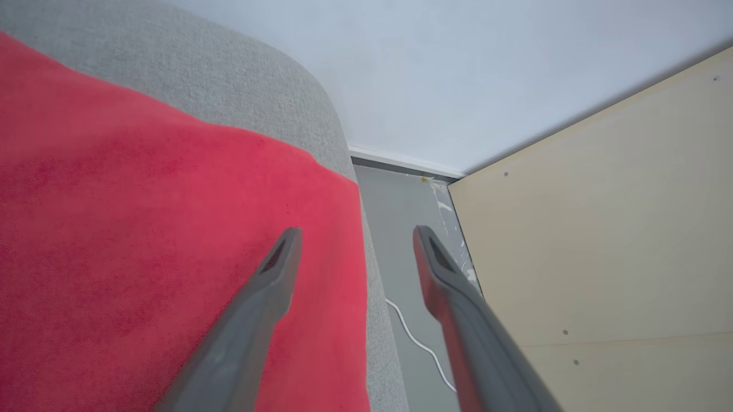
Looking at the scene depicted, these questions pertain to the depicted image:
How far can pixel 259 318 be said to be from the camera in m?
0.071

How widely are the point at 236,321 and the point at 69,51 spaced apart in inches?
6.83

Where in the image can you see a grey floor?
[401, 229]

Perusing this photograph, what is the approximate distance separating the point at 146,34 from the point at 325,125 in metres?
0.130

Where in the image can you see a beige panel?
(601, 229)

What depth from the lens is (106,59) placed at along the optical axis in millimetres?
141

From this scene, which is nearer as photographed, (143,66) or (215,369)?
(215,369)

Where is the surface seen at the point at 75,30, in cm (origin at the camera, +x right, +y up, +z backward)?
(-15.2, 10.3, -13.5)

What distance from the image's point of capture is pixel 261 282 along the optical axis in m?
0.081

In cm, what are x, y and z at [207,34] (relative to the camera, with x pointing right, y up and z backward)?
(-11.2, 13.6, -19.2)

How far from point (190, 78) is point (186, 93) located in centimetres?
1.4

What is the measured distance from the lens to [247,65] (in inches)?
8.18

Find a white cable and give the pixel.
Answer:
[420,344]

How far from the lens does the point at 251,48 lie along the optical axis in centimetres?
21.7

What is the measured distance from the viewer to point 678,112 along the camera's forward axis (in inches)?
20.18

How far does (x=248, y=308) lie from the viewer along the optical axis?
7.2 cm

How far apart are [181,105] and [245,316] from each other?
0.152 meters

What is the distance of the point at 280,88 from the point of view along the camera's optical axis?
22.2cm
